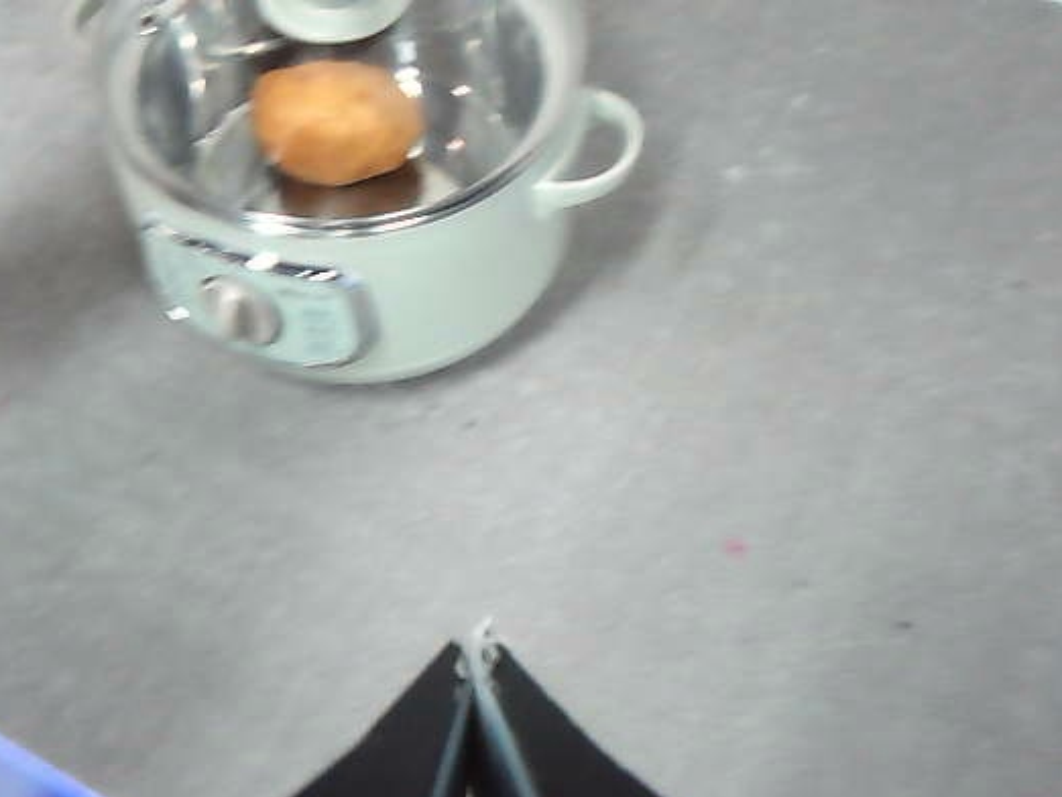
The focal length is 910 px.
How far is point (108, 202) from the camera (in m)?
0.583
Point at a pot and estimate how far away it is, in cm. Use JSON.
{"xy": [424, 287], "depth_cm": 44.1}
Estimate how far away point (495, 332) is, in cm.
50.6
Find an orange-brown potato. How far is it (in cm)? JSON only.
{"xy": [338, 116], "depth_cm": 48.4}
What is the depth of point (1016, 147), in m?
0.614
